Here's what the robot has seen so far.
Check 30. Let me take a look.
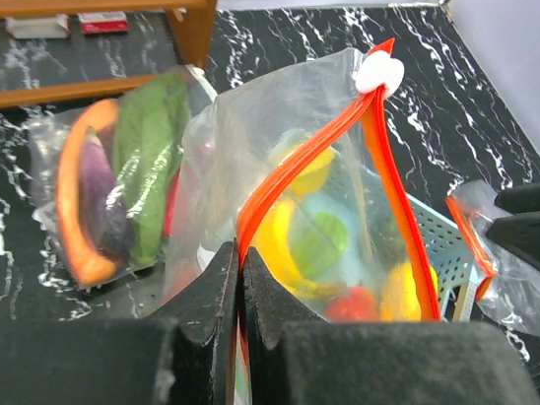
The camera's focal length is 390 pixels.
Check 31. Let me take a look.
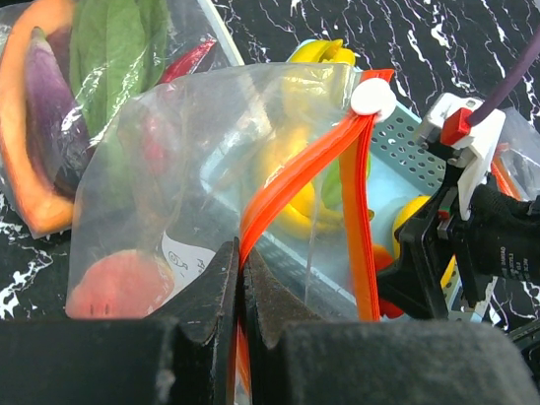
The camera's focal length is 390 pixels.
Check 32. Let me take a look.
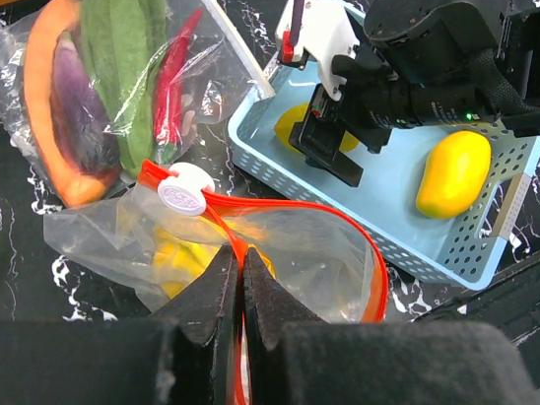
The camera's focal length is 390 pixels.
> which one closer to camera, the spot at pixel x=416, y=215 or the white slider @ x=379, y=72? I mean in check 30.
the white slider @ x=379, y=72
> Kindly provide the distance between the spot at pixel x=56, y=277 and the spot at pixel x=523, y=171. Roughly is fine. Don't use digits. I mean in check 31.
fifty-seven centimetres
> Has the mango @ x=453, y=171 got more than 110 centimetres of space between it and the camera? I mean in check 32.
no
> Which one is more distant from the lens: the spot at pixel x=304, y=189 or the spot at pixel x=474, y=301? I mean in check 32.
the spot at pixel x=474, y=301
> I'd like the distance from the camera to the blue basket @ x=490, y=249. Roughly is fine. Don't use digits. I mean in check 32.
forty centimetres
